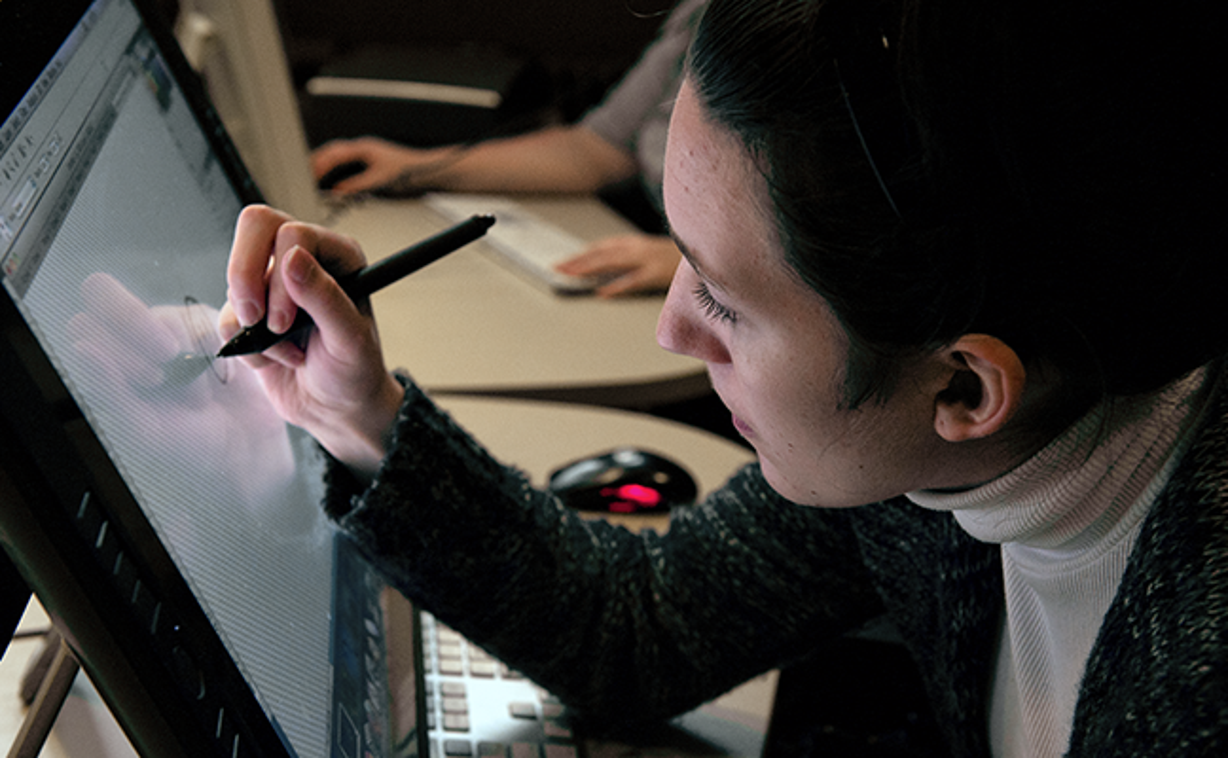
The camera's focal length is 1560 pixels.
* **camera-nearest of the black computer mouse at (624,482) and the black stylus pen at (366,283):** black stylus pen
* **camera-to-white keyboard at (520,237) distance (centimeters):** 168
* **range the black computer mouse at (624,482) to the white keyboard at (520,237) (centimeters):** 58
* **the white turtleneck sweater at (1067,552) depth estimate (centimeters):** 90
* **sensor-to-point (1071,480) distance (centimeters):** 86
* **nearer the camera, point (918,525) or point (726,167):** point (726,167)
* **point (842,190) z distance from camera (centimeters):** 76
